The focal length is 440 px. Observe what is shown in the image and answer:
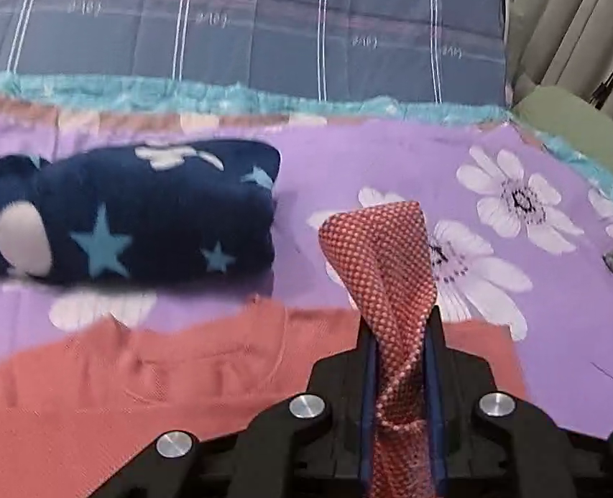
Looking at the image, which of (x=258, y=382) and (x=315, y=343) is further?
(x=315, y=343)

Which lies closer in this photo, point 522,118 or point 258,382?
point 258,382

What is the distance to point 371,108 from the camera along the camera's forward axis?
872mm

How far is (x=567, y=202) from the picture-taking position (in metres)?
0.69

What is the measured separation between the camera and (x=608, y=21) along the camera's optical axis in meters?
0.98

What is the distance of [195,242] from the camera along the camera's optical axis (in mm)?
324

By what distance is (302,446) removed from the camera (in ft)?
0.24

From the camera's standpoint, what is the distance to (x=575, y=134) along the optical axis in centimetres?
98.2

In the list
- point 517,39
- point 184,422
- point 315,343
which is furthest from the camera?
point 517,39

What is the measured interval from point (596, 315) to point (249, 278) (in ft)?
1.24

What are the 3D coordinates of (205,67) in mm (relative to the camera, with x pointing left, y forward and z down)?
(196, 746, -322)

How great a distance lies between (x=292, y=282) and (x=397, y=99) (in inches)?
28.31

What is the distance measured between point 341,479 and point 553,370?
1.149ft

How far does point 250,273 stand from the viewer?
1.167 feet

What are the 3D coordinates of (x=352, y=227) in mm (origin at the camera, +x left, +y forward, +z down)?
(-11, 109, -5)

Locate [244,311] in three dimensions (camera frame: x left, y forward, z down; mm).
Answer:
(47, 328, 47)

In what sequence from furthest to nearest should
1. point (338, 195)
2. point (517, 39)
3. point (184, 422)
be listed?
point (517, 39)
point (338, 195)
point (184, 422)

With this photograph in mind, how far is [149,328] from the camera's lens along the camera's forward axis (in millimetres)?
303

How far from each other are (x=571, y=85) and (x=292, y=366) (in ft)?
4.41

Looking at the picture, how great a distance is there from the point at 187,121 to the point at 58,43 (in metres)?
0.29

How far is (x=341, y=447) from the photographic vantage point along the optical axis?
0.242 ft

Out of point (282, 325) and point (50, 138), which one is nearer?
point (282, 325)

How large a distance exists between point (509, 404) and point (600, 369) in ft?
1.24
